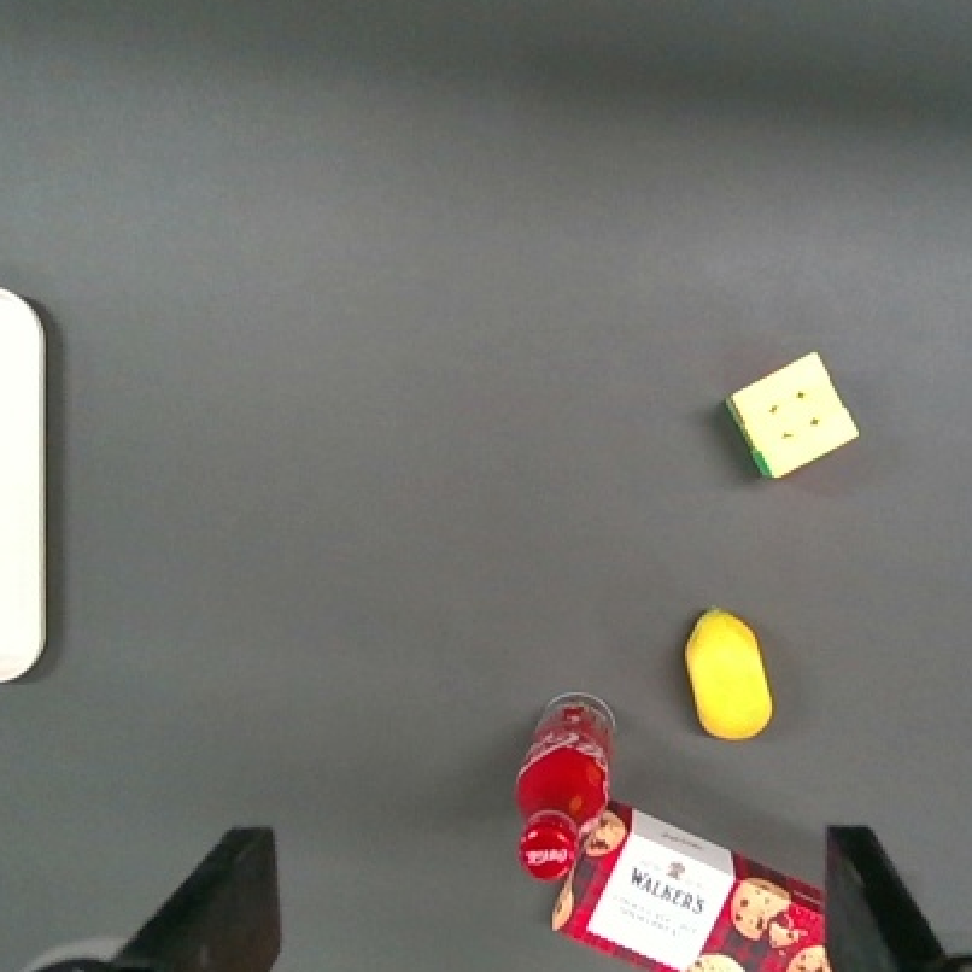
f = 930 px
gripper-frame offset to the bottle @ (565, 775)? left by 0.010 m, down by 0.124 m and forward by 0.329 m
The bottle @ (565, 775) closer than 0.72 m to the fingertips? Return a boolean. true
